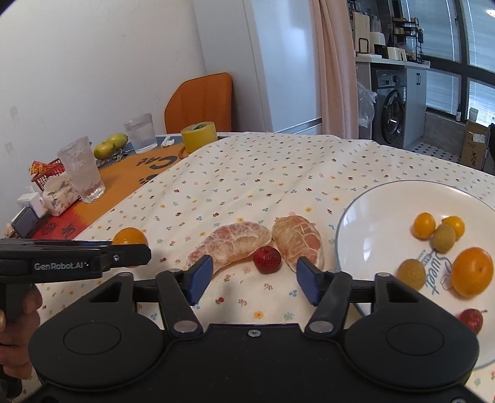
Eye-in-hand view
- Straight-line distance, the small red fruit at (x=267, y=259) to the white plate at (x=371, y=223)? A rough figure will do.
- 11 cm.
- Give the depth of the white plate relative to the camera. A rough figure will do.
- 20 cm.
